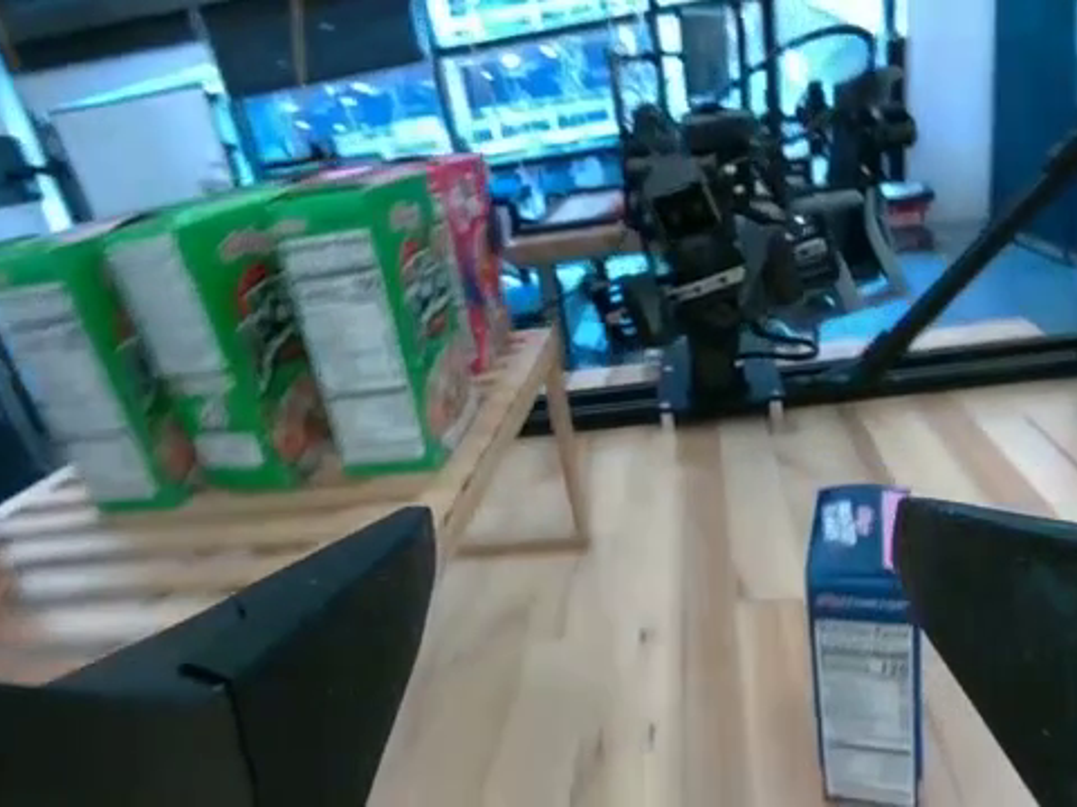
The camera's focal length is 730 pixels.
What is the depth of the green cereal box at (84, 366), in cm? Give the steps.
Physical span: about 12.1 cm
Edge pixels: (39, 238), (134, 507)
Span in pixels = sqrt((134 - 39)^2 + (507 - 238)^2) = 285 px
Distance from the camera = focal length * physical span / span in pixels = 730 * 12.1 / 285 = 31.0 cm
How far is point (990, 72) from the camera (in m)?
3.557
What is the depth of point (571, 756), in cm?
37.8
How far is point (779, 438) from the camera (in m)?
0.675
